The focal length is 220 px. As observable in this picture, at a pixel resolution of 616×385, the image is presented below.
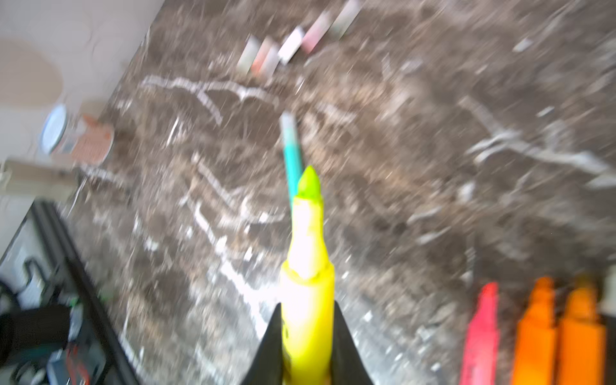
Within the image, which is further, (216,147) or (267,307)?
(216,147)

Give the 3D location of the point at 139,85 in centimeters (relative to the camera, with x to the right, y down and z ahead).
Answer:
(-30.2, -17.8, 38.9)

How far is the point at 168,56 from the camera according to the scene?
373 mm

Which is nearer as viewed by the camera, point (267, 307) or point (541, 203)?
point (541, 203)

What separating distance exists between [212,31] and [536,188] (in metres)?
0.431

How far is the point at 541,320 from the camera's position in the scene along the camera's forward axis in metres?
0.131

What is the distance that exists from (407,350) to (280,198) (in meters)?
0.162

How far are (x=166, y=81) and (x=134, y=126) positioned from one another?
0.295 feet

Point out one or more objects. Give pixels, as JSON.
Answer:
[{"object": "yellow pen", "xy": [306, 283]}]

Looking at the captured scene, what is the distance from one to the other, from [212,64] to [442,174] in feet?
1.094

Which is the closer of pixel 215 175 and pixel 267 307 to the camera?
pixel 267 307

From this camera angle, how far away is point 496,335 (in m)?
0.144

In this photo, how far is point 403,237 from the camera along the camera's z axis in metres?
0.178

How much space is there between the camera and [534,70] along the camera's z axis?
0.551ft

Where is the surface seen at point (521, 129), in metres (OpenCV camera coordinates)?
(0.163, -0.044, 0.163)

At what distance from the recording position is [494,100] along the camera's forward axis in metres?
0.174

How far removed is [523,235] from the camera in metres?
0.150

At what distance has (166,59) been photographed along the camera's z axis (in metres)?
0.373
